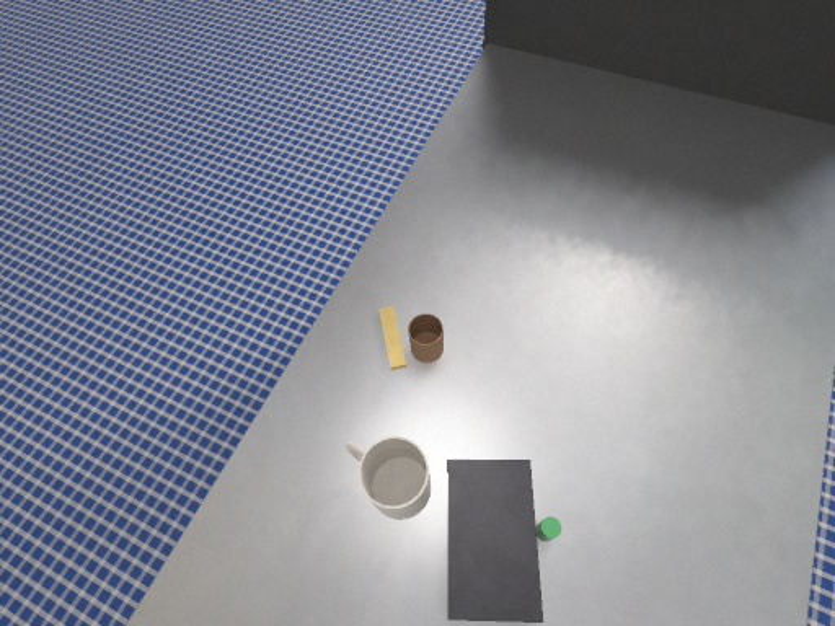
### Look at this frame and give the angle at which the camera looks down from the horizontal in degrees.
62 deg.

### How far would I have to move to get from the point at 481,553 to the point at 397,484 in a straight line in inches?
5.8 in.

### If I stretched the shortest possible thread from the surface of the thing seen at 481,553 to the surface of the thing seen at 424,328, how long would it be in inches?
6.2 in.

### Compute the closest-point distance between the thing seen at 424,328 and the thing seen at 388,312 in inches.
0.5 in.

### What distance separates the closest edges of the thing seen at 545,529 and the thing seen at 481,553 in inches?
0.3 in.

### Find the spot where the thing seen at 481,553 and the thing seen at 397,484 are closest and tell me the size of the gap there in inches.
0.8 in.

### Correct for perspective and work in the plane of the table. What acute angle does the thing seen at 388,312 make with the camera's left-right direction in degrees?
78 deg.

